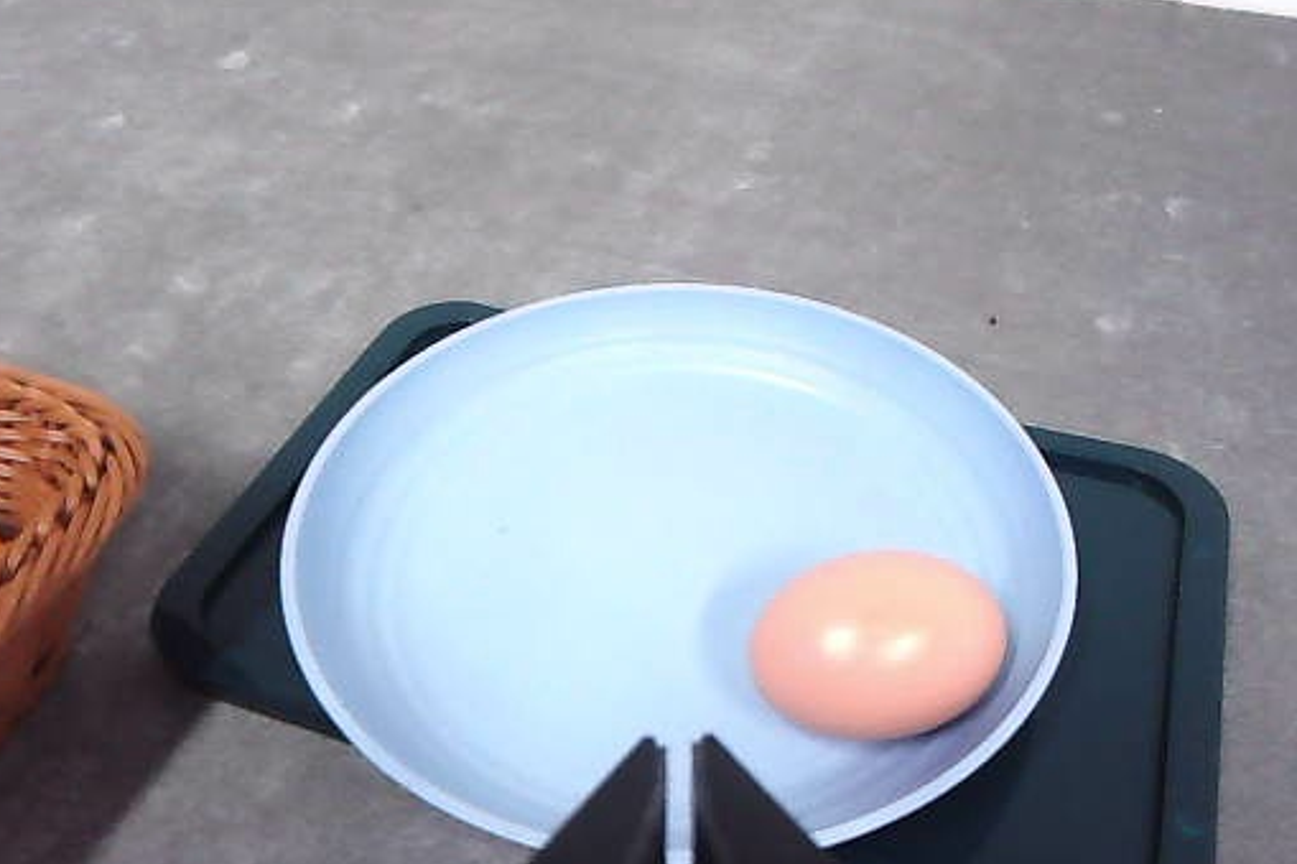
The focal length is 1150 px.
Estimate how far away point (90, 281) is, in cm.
41.9
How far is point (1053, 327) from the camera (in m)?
0.397
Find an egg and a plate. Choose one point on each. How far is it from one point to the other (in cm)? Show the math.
Egg: pixel (882, 643), depth: about 25.4 cm
Plate: pixel (541, 536), depth: about 32.0 cm
Gap across the image: about 8.6 cm
Depth gap = 32.0 - 25.4 = 6.6 cm
Distance = sqrt(gap across the image^2 + depth gap^2) = sqrt(8.6^2 + 6.6^2) = 10.8 cm
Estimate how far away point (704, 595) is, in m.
0.309
